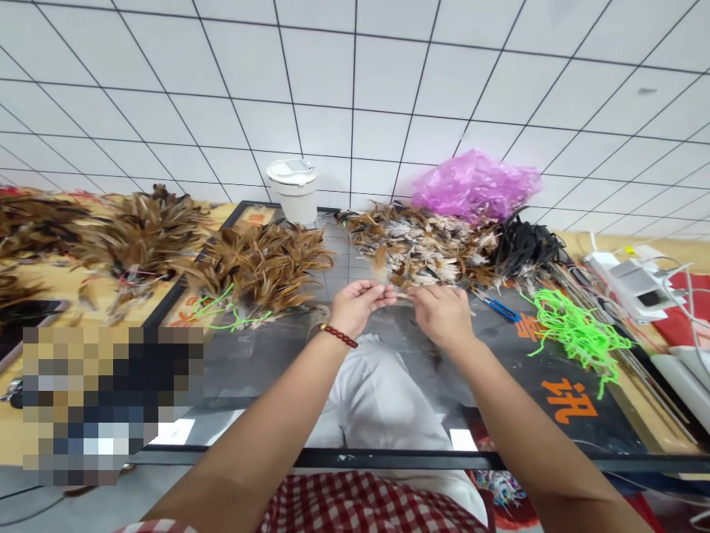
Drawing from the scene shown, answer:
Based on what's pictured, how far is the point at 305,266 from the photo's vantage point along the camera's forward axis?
1.410ft

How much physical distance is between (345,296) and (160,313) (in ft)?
0.977

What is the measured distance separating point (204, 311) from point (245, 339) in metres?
0.852

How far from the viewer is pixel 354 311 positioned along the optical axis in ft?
1.065

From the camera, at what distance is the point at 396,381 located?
0.414 meters

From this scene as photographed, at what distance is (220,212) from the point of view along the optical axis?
581 mm

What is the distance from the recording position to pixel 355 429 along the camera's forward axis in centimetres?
39.9

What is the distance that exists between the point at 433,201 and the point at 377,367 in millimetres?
434

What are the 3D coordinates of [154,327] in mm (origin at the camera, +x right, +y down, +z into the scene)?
(-305, 124, 377)

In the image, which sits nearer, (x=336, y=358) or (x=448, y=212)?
(x=336, y=358)

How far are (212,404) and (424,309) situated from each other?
1.033 ft

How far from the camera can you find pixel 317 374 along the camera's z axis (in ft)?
0.949

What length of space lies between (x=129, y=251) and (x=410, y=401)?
1.939 ft

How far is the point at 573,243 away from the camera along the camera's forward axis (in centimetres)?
58.3

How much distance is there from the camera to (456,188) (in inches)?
15.22

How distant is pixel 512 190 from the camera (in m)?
0.471

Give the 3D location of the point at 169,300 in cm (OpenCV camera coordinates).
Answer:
(-30.3, 7.5, 40.3)

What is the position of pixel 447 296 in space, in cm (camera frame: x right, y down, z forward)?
(13.3, 5.7, 32.7)

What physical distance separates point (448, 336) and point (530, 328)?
20.8 centimetres
